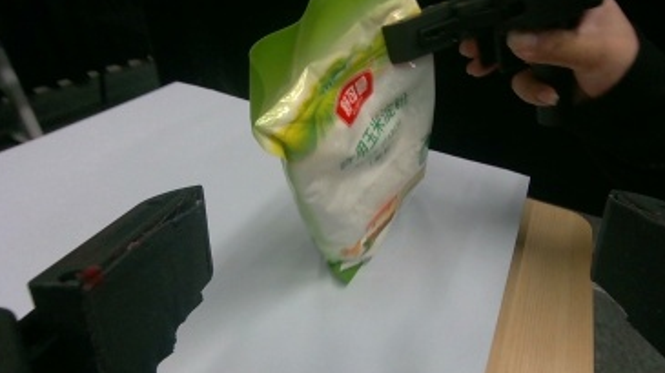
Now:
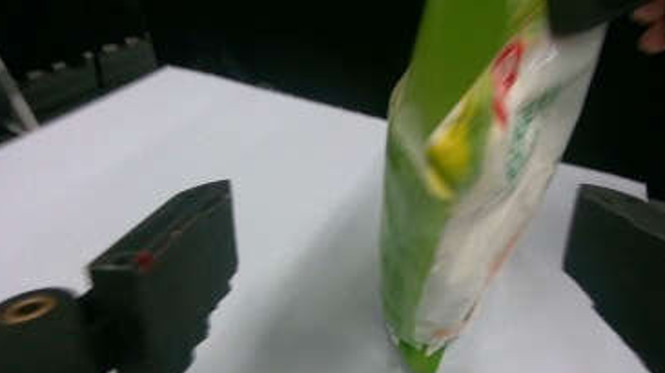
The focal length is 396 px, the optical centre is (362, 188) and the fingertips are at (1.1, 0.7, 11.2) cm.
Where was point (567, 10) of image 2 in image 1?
[397, 47]
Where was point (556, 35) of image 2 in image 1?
[394, 63]
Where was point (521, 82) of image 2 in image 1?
[377, 94]
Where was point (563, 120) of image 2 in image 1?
[422, 115]
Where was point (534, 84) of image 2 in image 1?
[386, 94]
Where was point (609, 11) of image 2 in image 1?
[423, 49]
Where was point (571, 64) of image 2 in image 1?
[409, 80]
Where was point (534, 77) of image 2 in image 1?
[386, 90]
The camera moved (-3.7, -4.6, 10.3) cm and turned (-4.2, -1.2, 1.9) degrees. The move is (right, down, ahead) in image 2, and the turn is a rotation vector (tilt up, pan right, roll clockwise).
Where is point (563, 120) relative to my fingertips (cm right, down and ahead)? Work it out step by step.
Match in image 1: (422, 115)
Lens distortion: small
Corrected for the turn = (422, 115) rotated by (4.2, 1.2, -1.9) degrees = (429, 82)
Parallax in x = 429 - 563 = -134 px
Pixels from centre = 429 - 362 = 67 px
Depth = (focal length · move right - pixels from centre · move ahead) / parallax = (396 · (-3.7) - 67 · 10.3) / (-134) = (-1465.2 - 690.1) / (-134) = -2155.3 / (-134) = 16.1 cm
Right of the camera = (x - centre x) · depth / focal length = (563 - 362) · 16.1 / 396 = 8.2 cm
Down from the camera = (y - centre y) · depth / focal length = (120 - 188) · 16.1 / 396 = -2.8 cm
From the fingertips = (right, down, depth) - fingertips = (8.2, -2.8, 16.1) - (1.1, 0.7, 11.2) = (7.1, -3.5, 4.9) cm
Would the fingertips close on that exact spot? no
